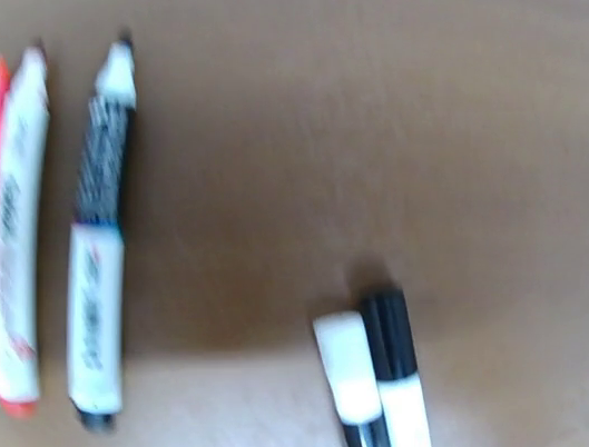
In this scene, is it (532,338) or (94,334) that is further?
(532,338)

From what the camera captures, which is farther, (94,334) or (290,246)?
(290,246)

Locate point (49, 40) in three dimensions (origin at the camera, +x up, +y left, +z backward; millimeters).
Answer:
(72, 94, -151)

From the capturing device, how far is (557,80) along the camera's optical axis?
0.177m

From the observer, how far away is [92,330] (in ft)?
0.432

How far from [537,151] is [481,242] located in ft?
0.158

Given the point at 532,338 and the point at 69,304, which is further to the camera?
the point at 532,338

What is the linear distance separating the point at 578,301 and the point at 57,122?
21.7 centimetres

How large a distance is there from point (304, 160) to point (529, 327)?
0.109 meters

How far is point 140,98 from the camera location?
0.504ft

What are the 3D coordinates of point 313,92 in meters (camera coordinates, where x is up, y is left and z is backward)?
(0.046, -0.006, -0.161)

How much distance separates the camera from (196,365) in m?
0.150

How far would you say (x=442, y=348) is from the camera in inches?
6.33

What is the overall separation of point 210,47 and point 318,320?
0.339 feet

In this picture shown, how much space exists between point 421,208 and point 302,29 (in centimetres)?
7.9

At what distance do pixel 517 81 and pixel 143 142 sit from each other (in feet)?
0.487

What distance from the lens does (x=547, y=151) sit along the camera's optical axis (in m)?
0.173

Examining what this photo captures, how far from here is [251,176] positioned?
6.16 inches

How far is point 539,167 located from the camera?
0.563 feet

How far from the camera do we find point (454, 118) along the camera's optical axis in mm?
168

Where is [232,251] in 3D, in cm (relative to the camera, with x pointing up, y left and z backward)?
(-0.9, 2.1, -15.4)
